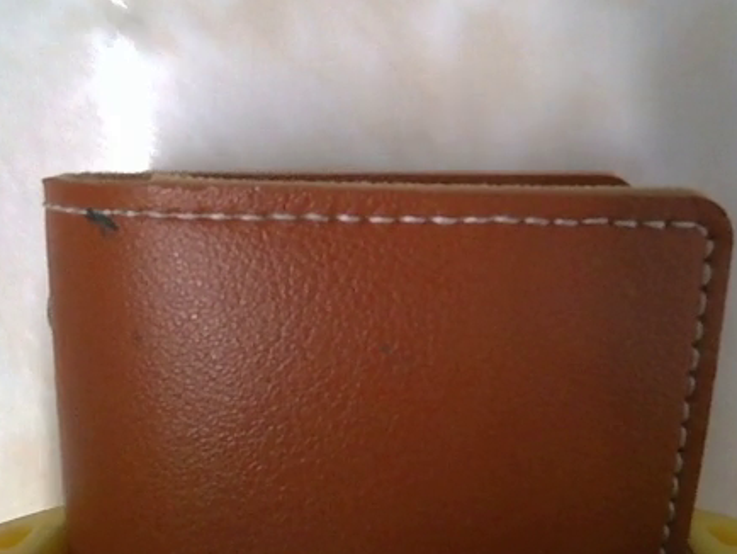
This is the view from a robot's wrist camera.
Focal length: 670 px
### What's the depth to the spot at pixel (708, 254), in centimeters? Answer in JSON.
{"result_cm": 6.2}

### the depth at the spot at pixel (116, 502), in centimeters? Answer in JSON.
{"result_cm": 6.9}

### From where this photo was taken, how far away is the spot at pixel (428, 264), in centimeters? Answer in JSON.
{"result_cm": 6.2}

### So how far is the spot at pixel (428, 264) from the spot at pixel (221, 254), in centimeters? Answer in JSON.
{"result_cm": 1.9}

